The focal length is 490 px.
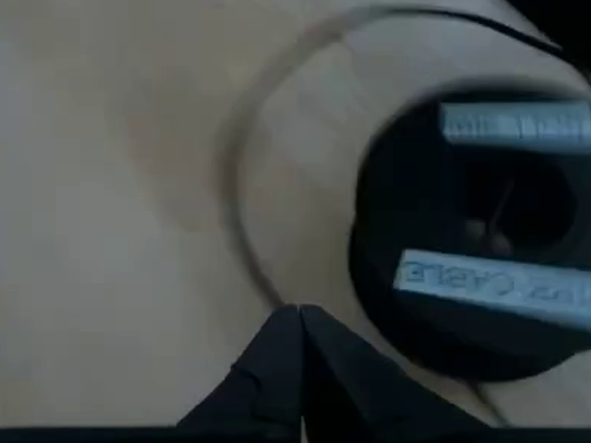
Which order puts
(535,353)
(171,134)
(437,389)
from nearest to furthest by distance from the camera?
(535,353) → (437,389) → (171,134)

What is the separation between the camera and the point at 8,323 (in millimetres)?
133

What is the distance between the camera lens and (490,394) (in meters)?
0.12

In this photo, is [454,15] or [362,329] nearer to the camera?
[362,329]

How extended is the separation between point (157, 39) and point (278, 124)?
60 mm

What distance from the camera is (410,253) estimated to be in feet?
0.34

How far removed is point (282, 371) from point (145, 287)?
78 millimetres

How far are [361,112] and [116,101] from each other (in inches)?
3.30

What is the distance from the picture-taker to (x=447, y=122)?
115mm

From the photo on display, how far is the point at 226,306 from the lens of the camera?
13.5 cm

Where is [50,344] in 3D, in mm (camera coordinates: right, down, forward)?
(-69, 35, 131)

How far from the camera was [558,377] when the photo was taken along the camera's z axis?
12.7cm

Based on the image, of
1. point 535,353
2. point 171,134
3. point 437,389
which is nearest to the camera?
point 535,353

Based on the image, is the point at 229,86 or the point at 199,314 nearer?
the point at 199,314

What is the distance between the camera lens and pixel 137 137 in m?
0.16

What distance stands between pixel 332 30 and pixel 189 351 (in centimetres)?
12.2

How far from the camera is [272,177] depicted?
0.15 metres

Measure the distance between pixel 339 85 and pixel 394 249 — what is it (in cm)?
8.2

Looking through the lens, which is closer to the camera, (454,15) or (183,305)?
(183,305)

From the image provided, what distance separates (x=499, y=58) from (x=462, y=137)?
7.6 cm

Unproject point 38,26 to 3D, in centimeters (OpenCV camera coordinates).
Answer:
(-10.0, -7.6, 18.4)

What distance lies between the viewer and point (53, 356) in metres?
0.13

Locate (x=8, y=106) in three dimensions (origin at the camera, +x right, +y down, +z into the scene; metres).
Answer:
(-0.103, -0.041, 0.168)
